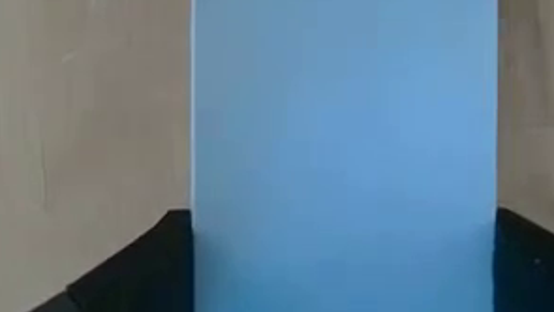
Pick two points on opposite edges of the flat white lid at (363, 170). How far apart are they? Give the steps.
True span: about 4.7 cm
Edges: (192, 170), (496, 170)
Span in pixels = 496 - 192 = 304 px
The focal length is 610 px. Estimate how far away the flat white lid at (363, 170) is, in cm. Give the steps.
Depth = focal length * true span / span in pixels = 610 * 4.7 / 304 = 9.4 cm
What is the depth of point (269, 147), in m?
0.093
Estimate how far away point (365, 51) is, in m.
0.094
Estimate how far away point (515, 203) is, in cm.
13.8
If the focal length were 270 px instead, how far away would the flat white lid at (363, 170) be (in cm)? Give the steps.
Depth = focal length * true span / span in pixels = 270 * 4.7 / 304 = 4.2 cm
